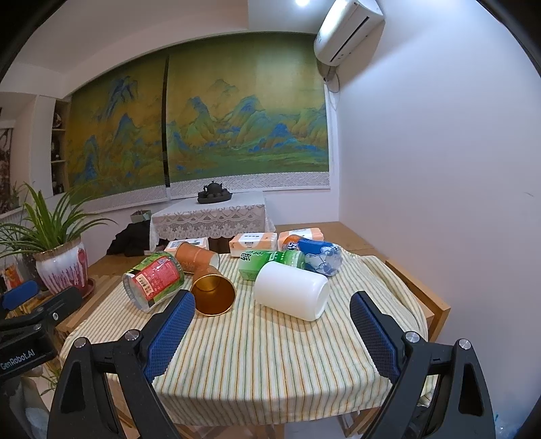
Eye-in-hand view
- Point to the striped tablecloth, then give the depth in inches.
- x=271, y=355, 9.2 inches
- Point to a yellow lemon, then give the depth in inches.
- This photo doesn't show any yellow lemon.
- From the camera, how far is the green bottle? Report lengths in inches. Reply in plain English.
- The camera is 15.2 inches from the green bottle.
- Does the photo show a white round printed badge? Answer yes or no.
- No
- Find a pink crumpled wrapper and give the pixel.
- There isn't a pink crumpled wrapper in this view.
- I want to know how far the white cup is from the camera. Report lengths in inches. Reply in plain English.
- About 10.9 inches from the camera.
